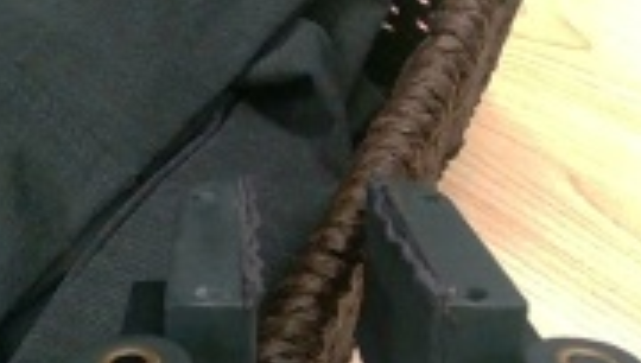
Report the depth value at the point at (471, 325). Give it in inches.

About 3.1 inches

Tell me the distance between the camera and the point at (550, 104). Give it in inches.

About 10.4 inches

what depth is the point at (610, 304) at
Give it in inches.

About 9.1 inches

How far are the point at (496, 90) and the point at (557, 48) from each other, in inches?

About 1.1 inches

